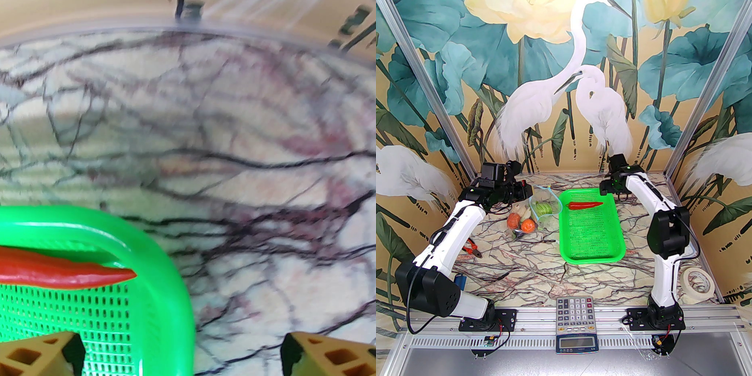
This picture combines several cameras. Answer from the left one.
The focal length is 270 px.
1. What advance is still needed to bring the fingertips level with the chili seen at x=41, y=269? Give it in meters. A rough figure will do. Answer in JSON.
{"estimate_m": 0.08}
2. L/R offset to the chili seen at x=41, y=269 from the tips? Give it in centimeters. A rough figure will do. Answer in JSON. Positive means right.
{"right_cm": -12}
